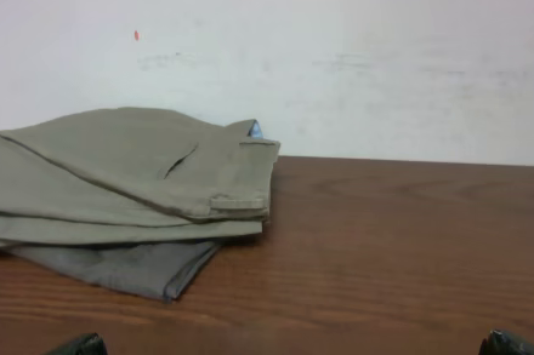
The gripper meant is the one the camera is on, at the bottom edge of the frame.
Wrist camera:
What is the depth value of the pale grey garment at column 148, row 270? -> 336 millimeters
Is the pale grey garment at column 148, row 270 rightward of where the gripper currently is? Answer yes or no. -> no
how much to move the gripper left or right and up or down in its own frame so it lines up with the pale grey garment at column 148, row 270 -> left 125 millimeters / down 120 millimeters
